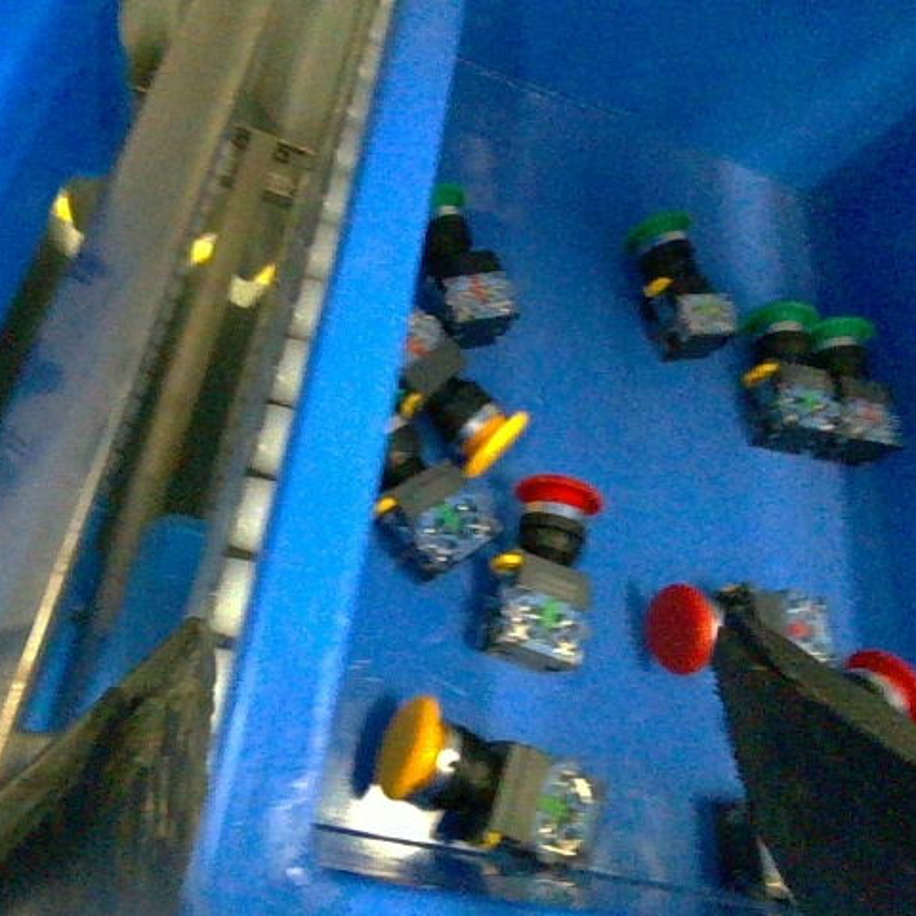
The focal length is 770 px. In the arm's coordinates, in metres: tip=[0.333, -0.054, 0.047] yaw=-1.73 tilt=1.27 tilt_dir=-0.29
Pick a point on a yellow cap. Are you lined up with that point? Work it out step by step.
Yellow cap: pixel (407, 764)
Going straight down, the gripper lands at: (326, 748)
Offset right in the image ≈ 0.069 m
Offset up in the image ≈ 0.044 m (measured in the arm's xy plane; from this camera angle, the point appears below the landing spot)
Image right, in the arm's axes = (cos(yaw), sin(yaw)) = (cos(-1.73), sin(-1.73)) = (-0.159, -0.987)
Image up, in the arm's axes = (-sin(yaw), cos(yaw)) = (0.987, -0.159)
Move = offset right · image right + offset up · image up = 0.069 · (-0.159, -0.987) + 0.044 · (0.987, -0.159) = (0.032, -0.075) m
Goal = tip + move = (0.333, -0.054) + (0.032, -0.075) = (0.365, -0.129) m
Length of the move = √(0.032² + (-0.075)²) = 0.082 m
Lined up (within 0.02 m)? 0.082 ≥ 0.02, so no
